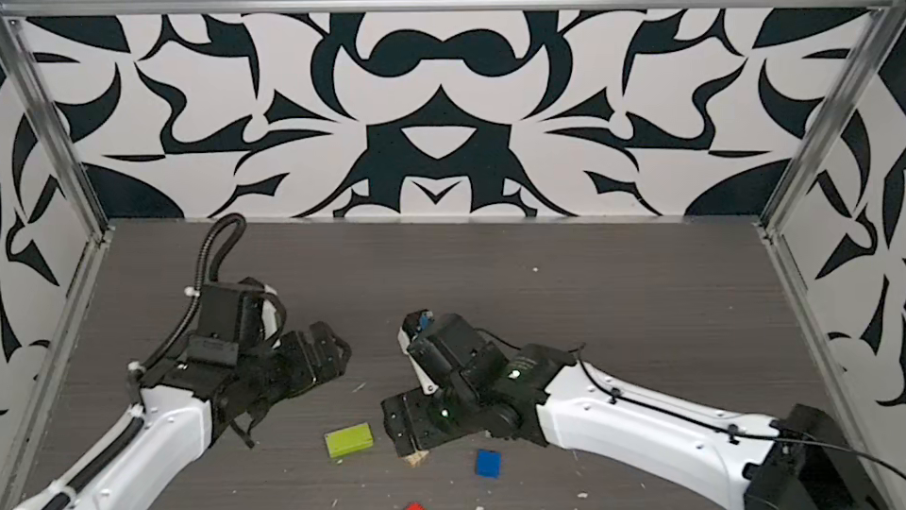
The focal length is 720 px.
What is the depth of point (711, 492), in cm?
51.8
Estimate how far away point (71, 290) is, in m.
1.21
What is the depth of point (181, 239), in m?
1.27
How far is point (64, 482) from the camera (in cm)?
49.2
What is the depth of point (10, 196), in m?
1.04
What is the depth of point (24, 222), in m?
1.07
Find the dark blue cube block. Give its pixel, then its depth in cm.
(492, 464), 94.9 cm
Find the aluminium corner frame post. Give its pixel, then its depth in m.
(73, 162), 1.168 m
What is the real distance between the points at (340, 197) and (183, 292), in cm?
58.5
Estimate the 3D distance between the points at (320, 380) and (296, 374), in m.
0.03
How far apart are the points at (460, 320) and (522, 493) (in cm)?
35.1
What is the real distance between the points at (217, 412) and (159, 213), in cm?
74.5
